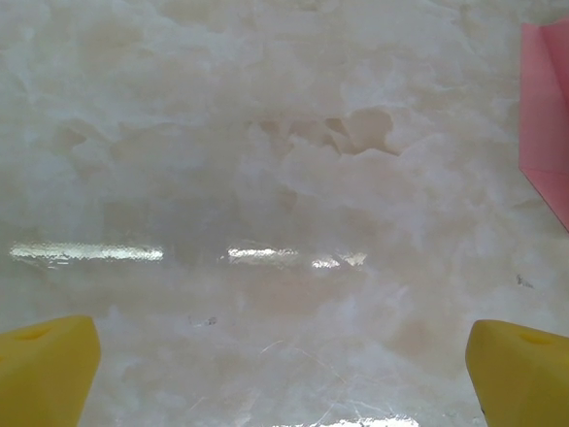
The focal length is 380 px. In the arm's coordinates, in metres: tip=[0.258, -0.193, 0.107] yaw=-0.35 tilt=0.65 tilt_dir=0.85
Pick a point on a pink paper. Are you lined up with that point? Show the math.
Pink paper: at (559, 52)
Going straight down, the gripper lands at: (229, 296)
Error right in the image: about 0.206 m
Error up in the image: about 0.148 m
Image right, in the arm's axes = (cos(yaw), sin(yaw)) = (cos(-0.35), sin(-0.35)) = (0.939, -0.343)
Image up, in the arm's axes = (-sin(yaw), cos(yaw)) = (0.343, 0.939)
Move = error right * image right + error up * image up = 0.206 * (0.939, -0.343) + 0.148 * (0.343, 0.939) = (0.244, 0.068) m
Goal = tip + move = (0.258, -0.193) + (0.244, 0.068) = (0.502, -0.125) m
Distance to move = sqrt(0.244^2 + 0.068^2) = 0.253 m
Lined up (within 0.02 m)? 0.253 >= 0.02, so no
